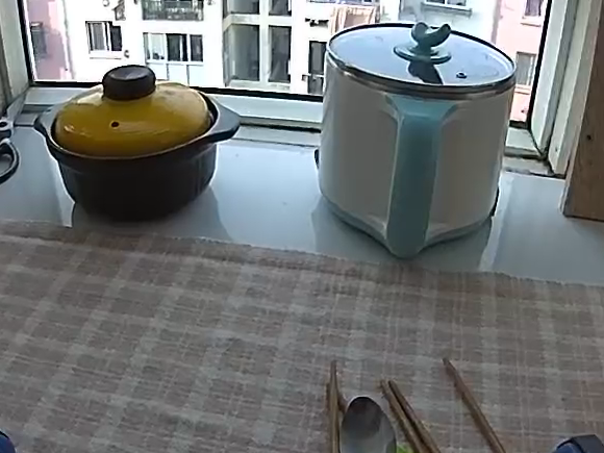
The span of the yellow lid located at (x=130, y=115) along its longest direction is 0.140 m.
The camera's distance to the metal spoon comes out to 0.370 m.
